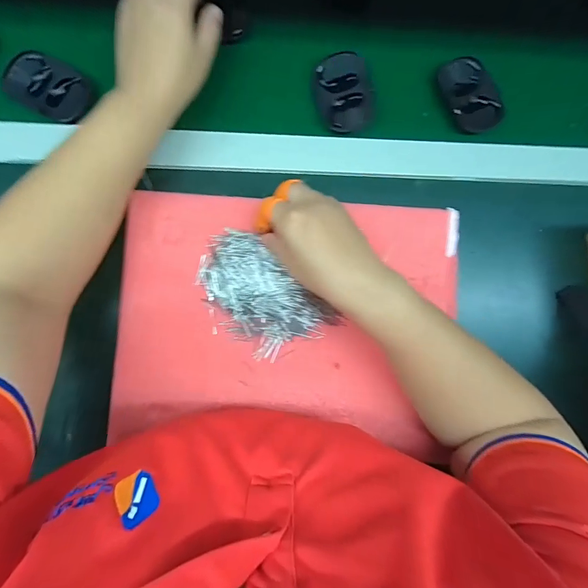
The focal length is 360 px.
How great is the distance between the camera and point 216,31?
1.106 feet

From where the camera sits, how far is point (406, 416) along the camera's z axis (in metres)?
0.37

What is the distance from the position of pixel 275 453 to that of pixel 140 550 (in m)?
0.10

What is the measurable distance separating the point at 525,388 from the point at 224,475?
0.26 m

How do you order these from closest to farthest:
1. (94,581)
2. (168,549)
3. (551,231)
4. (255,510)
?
(94,581) → (168,549) → (255,510) → (551,231)

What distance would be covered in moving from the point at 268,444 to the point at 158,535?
92 millimetres

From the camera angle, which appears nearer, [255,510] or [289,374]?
[255,510]

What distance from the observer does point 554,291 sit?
40.9 cm

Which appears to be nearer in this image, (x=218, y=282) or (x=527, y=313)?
(x=218, y=282)

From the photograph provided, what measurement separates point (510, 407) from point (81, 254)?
384mm

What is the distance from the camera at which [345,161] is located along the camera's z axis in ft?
1.34

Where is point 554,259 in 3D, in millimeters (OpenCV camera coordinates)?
(293, -40, 412)

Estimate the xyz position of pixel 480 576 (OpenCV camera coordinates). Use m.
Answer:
(0.096, 0.145, 0.198)

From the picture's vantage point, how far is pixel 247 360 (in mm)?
369

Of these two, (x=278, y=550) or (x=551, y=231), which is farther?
(x=551, y=231)

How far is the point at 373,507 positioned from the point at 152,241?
0.30 metres

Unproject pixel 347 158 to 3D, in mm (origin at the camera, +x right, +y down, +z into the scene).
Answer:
(61, -158, 412)

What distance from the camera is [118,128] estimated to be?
11.58 inches

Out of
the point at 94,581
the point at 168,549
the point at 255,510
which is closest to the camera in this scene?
the point at 94,581

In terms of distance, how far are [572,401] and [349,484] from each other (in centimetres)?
30.2

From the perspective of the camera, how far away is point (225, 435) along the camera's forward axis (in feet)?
0.90

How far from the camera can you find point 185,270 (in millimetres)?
370

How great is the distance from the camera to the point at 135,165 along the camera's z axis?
0.32 m
